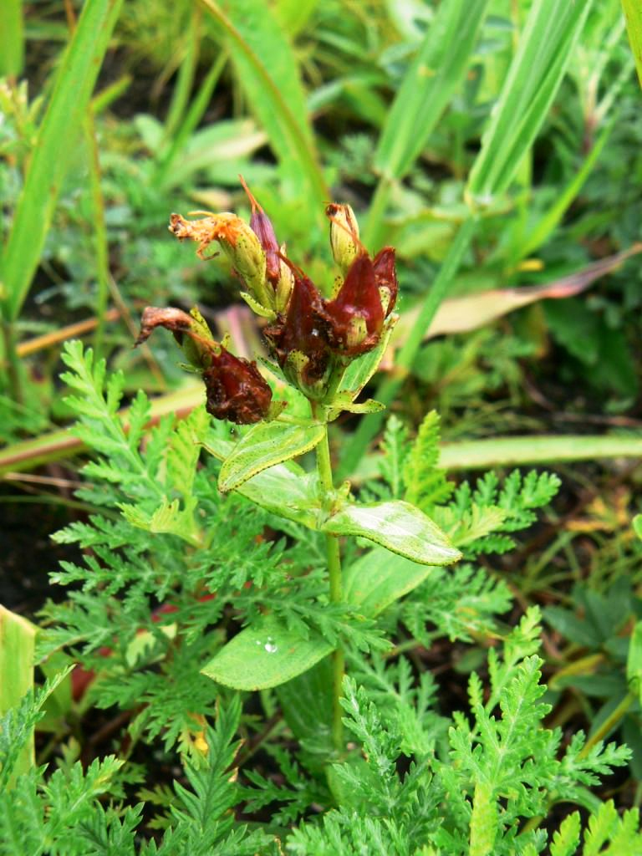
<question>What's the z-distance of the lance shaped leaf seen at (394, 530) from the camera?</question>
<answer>18.3 cm from the camera.</answer>
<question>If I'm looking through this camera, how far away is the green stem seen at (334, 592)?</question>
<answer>About 19.8 cm from the camera.</answer>
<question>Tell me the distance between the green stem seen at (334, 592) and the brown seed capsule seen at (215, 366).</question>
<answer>I get 4.2 cm.</answer>
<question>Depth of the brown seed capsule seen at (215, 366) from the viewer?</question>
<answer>Somewhere near 17.6 cm.</answer>
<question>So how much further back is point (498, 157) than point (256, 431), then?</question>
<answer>Estimated 7.6 cm.</answer>
